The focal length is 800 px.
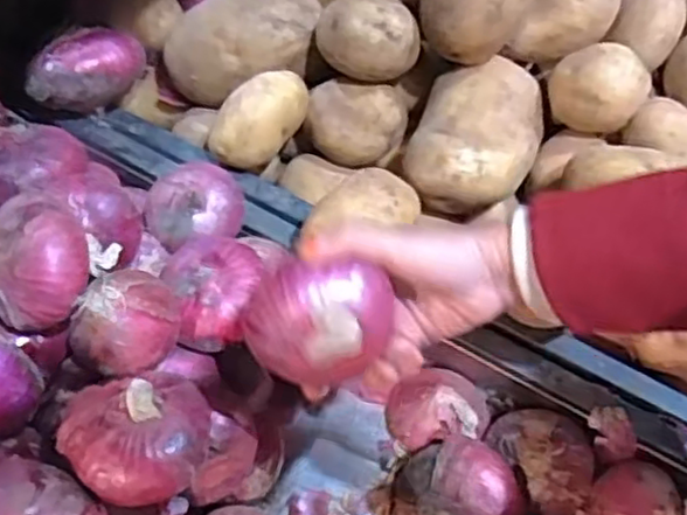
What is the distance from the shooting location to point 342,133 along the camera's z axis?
644mm

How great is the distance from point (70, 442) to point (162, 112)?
36.3 centimetres

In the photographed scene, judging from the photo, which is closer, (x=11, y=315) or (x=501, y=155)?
(x=11, y=315)

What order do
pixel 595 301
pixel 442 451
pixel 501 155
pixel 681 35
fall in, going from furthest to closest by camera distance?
pixel 681 35 > pixel 501 155 > pixel 442 451 > pixel 595 301

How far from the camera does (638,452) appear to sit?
559 millimetres

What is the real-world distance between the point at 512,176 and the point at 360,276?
207 millimetres

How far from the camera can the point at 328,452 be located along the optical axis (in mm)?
594

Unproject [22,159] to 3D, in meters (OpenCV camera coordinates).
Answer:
(-0.214, -0.066, 0.516)

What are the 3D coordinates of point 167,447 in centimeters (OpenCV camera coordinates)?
(-9.4, 10.2, 42.0)

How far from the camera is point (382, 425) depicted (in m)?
0.606

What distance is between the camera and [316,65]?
65.4 cm

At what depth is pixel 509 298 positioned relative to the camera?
465mm

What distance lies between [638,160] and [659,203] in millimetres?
168

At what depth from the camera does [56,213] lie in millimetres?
449

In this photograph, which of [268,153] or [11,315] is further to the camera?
[268,153]

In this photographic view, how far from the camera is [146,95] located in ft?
2.306

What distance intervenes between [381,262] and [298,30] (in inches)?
11.21

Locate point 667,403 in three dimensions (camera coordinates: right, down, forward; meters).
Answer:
(0.220, 0.100, 0.565)

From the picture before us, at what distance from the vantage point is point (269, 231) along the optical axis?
0.611m

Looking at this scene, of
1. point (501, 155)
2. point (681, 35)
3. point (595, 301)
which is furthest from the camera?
point (681, 35)

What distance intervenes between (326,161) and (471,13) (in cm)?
16.9

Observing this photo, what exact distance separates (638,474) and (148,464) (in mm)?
323

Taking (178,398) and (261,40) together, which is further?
(261,40)
